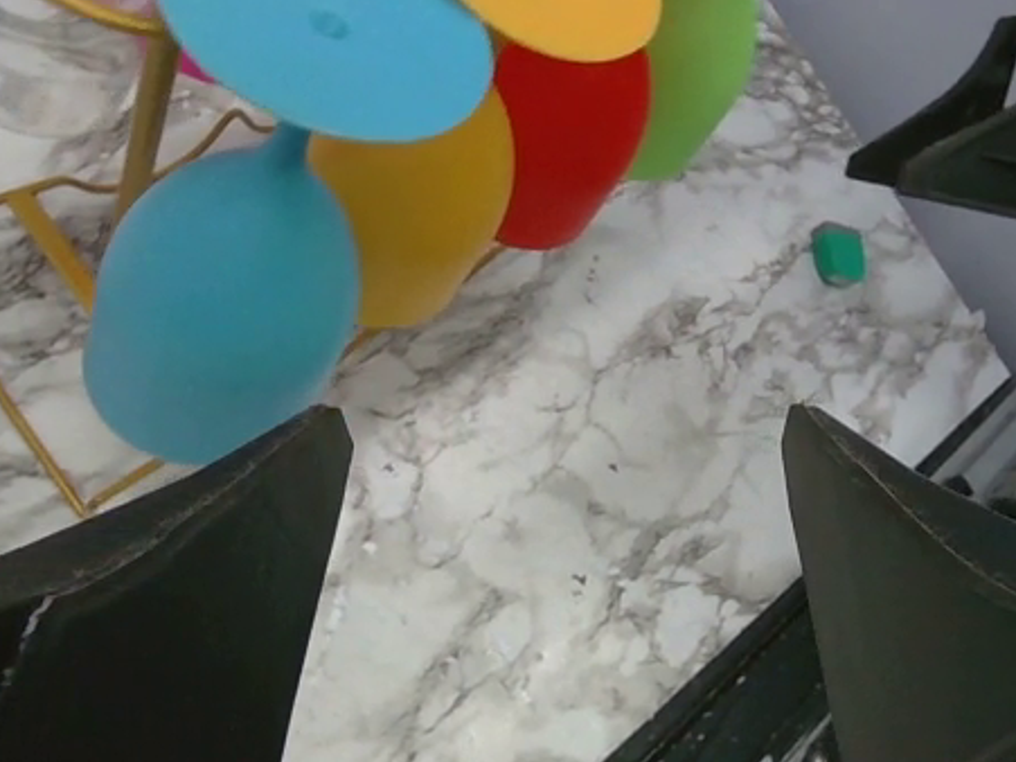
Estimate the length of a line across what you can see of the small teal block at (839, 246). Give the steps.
Real span ≈ 5.5 cm
Edge pixels: (839, 224), (839, 285)
Span in the image = 285 - 224 = 61 px
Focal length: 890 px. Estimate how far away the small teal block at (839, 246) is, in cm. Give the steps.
Depth = focal length * real span / span in the image = 890 * 5.5 / 61 = 80.2 cm
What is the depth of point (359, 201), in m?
0.297
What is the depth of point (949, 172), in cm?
38.6
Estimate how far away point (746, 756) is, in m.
0.560
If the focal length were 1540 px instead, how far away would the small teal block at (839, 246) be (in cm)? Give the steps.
Depth = focal length * real span / span in the image = 1540 * 5.5 / 61 = 138.9 cm
